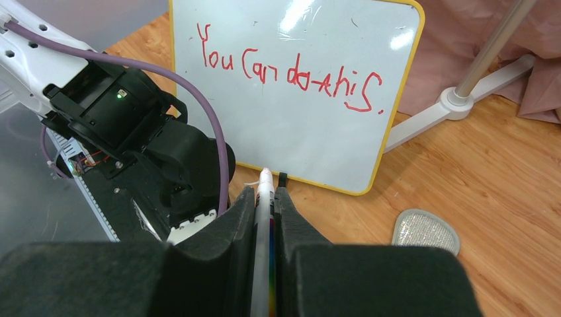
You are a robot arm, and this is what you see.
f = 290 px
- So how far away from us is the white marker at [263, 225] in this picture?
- 115 millimeters.
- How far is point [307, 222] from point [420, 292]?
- 66 millimeters.
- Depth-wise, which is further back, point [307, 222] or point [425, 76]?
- Point [425, 76].
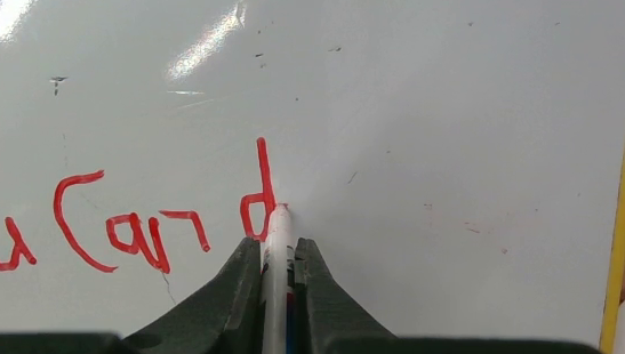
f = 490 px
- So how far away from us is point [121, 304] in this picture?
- 202 millimeters.
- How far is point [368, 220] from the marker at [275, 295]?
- 80 millimeters.
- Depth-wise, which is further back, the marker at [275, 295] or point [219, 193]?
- Point [219, 193].
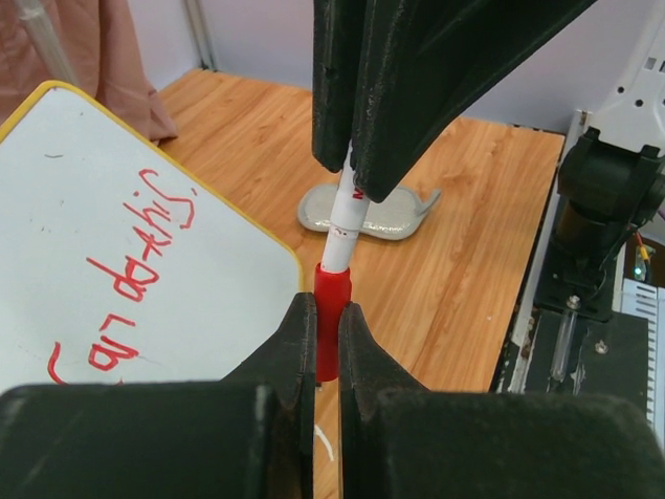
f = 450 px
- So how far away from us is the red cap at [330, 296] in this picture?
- 137 millimeters.
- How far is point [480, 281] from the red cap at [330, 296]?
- 383 millimeters.
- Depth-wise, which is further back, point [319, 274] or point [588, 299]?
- Point [588, 299].
